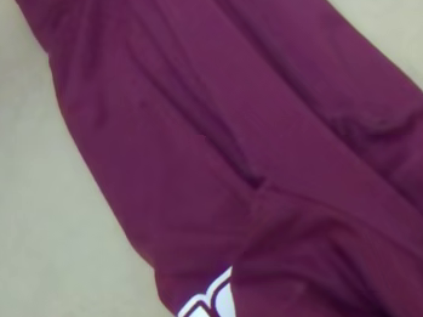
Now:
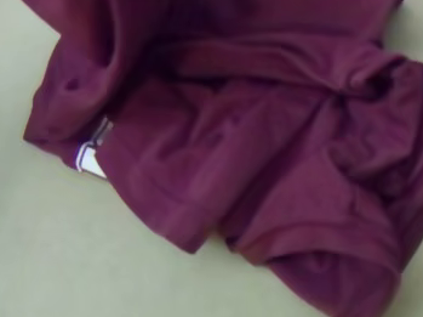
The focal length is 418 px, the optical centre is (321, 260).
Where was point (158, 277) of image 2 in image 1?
out of view
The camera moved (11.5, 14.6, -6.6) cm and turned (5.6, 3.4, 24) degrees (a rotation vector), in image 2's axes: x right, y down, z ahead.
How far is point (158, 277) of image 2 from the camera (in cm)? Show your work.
In image 1: out of view, so can't triangulate
Depth by eye ~ 24.9 cm
